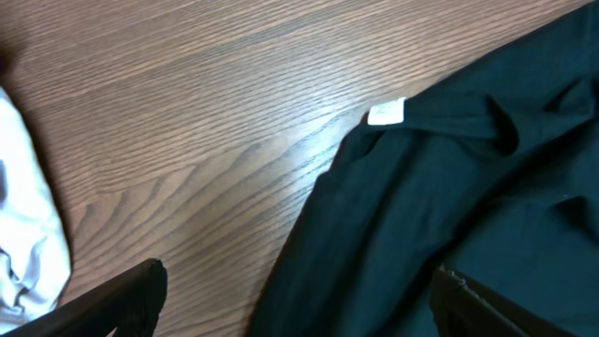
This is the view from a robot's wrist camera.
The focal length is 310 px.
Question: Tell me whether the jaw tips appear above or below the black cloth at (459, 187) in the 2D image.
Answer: Below.

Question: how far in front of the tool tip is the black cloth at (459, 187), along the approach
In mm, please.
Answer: 154 mm.

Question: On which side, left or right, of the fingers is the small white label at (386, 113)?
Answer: Right.

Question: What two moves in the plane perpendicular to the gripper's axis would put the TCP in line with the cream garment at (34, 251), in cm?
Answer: Left 19.6 cm / down 8.0 cm.

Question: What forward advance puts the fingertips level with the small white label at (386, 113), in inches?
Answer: 6.8 in.

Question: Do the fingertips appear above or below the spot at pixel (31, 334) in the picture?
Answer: Above.

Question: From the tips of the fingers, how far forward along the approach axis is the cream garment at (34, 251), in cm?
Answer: 10.1 cm.

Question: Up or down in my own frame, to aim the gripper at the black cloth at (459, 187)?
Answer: Down.

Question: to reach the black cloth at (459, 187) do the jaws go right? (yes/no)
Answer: Yes.

